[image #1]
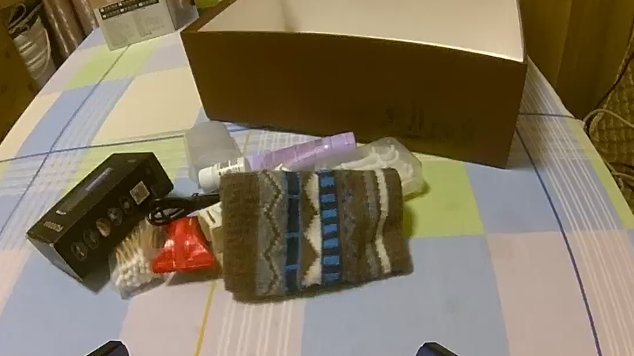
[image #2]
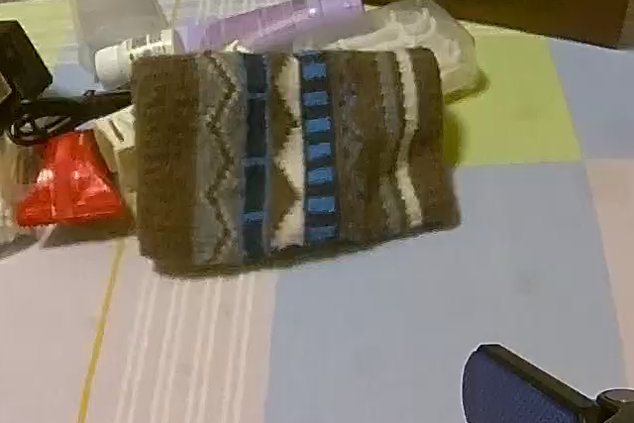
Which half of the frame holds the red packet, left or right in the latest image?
left

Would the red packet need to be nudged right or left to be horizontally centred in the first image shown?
right

